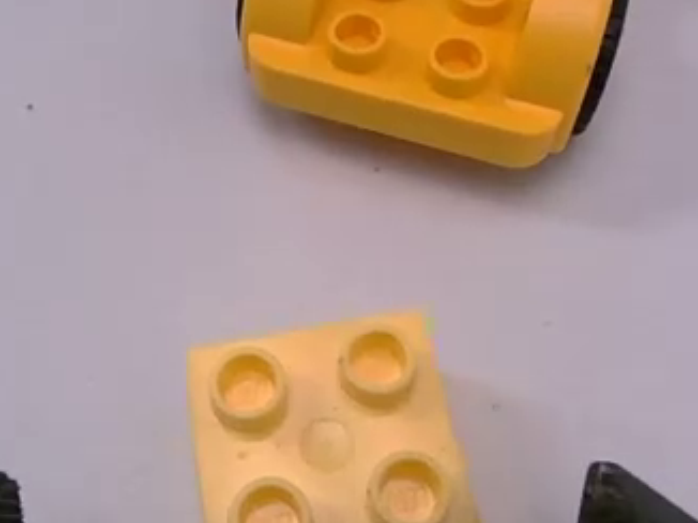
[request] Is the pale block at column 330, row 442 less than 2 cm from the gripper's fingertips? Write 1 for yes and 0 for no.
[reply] 1
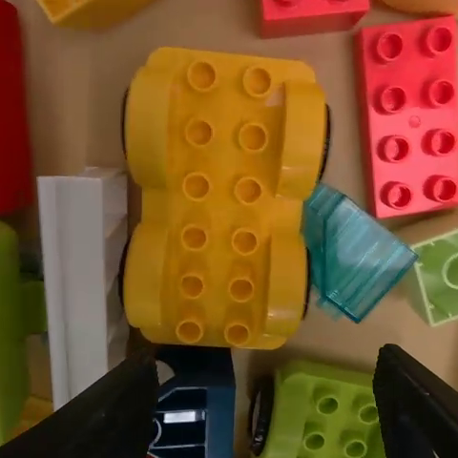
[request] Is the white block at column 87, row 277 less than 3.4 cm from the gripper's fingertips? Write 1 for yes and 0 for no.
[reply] 0
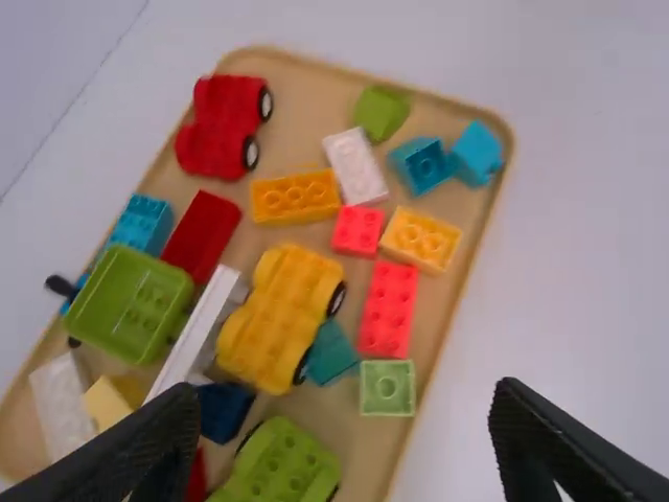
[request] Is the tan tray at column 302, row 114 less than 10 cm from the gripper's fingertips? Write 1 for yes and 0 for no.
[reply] 0
